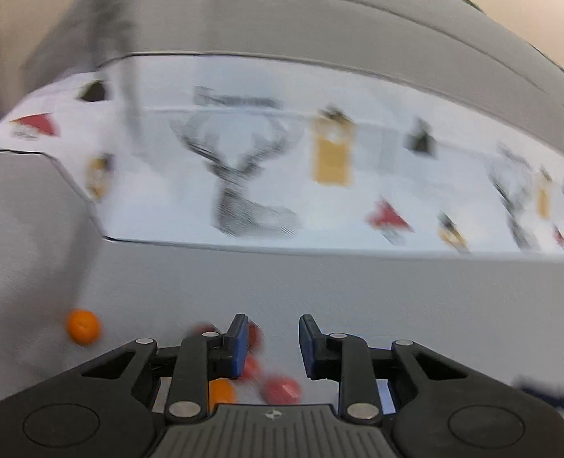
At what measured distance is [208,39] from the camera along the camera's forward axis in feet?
1.267

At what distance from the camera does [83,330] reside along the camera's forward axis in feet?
0.808

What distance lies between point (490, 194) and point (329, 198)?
379 millimetres

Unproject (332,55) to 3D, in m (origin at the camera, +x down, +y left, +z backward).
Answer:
(-0.282, -0.082, -0.426)

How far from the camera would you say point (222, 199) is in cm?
44.3

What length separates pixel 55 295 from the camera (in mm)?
237

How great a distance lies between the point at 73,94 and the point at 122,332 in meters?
0.369

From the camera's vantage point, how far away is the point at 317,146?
1.543 ft

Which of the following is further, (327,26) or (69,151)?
(327,26)

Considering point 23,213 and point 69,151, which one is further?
point 69,151

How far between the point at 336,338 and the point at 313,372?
16 mm

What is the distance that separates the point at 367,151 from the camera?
0.481 meters

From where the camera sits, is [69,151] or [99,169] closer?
[69,151]

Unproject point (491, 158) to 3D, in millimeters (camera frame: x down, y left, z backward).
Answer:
(-156, -443, -518)

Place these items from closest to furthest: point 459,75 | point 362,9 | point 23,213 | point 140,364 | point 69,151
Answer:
point 140,364 < point 23,213 < point 69,151 < point 362,9 < point 459,75

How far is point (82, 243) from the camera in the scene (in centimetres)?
29.8

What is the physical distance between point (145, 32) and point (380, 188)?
0.457 m

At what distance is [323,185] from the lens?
1.552ft

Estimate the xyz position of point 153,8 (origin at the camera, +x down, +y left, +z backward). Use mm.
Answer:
(-343, 192, -340)

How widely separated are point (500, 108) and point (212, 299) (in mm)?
666

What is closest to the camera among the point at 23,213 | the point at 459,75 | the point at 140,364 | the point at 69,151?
the point at 140,364

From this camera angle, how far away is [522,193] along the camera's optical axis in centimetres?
55.1

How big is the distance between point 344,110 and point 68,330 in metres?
0.489
